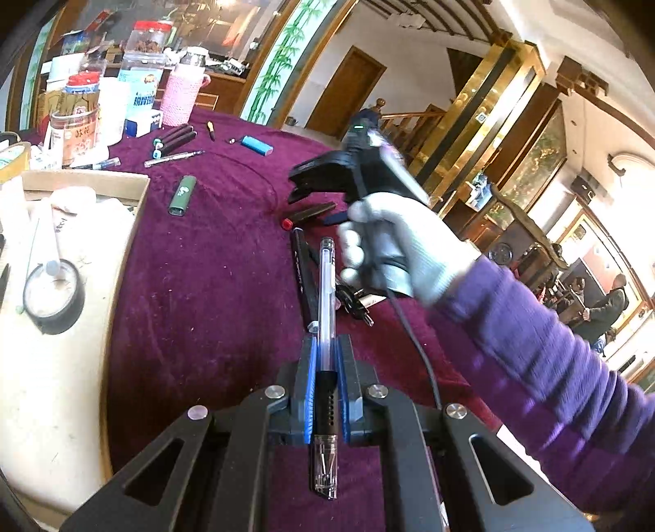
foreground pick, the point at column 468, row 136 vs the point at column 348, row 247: The point at column 348, row 247
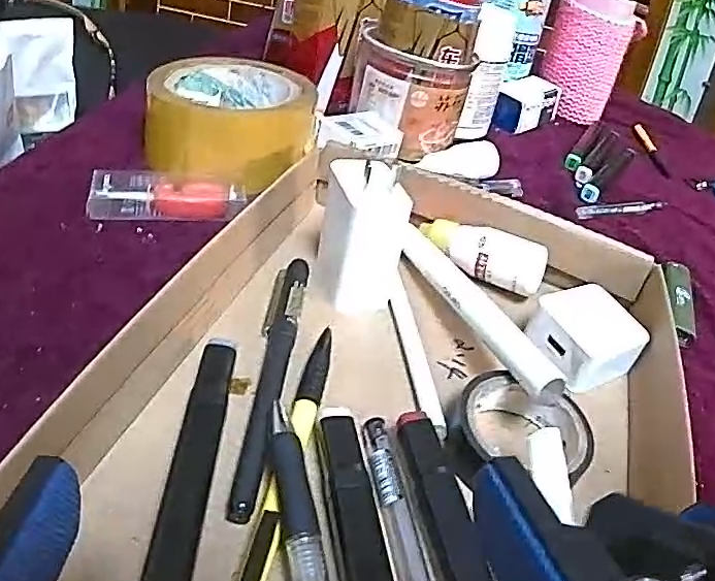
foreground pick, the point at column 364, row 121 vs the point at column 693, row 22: The point at column 364, row 121
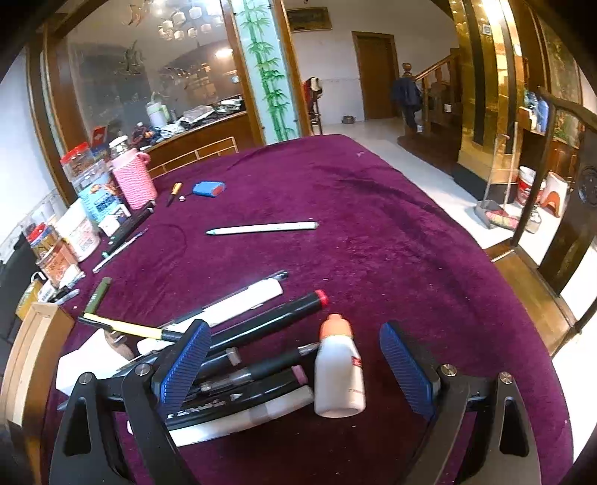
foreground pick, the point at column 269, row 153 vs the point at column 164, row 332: The point at column 164, row 332
